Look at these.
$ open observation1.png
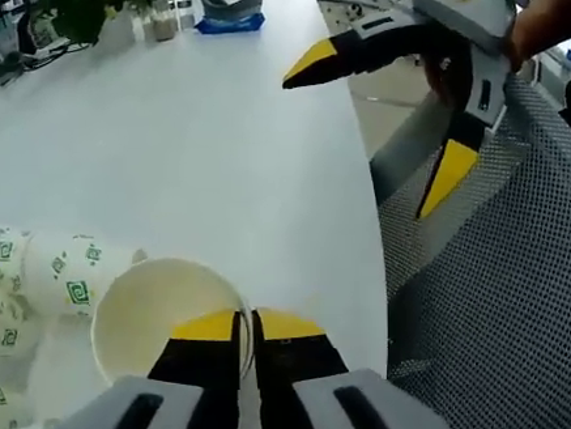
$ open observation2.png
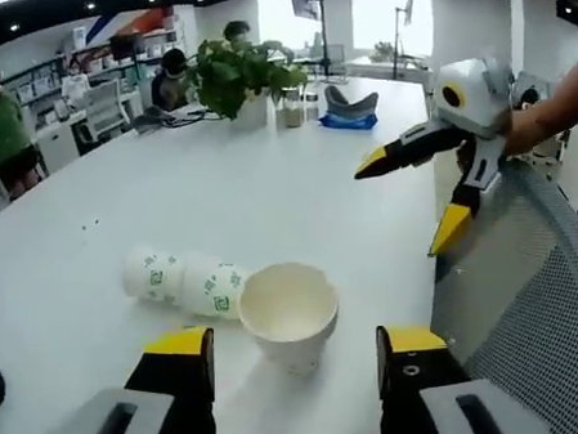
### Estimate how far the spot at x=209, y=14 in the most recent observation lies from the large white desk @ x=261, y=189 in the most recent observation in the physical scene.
about 730.9 centimeters

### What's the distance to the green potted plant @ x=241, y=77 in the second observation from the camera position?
about 70.7 centimeters

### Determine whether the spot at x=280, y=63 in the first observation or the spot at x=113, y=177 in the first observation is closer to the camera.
the spot at x=113, y=177 in the first observation

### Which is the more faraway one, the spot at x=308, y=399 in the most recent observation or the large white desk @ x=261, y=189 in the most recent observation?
the large white desk @ x=261, y=189 in the most recent observation

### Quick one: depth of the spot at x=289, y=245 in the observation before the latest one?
about 23.4 centimeters

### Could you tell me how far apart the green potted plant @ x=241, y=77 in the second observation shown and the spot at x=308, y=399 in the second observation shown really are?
about 77.0 centimeters

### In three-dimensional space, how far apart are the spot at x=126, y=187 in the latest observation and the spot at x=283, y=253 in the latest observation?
about 45.7 centimeters

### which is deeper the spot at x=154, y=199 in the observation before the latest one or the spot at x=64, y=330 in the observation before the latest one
the spot at x=154, y=199 in the observation before the latest one

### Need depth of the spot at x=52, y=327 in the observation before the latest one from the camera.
about 15.8 centimeters

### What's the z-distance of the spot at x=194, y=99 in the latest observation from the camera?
about 141.9 centimeters

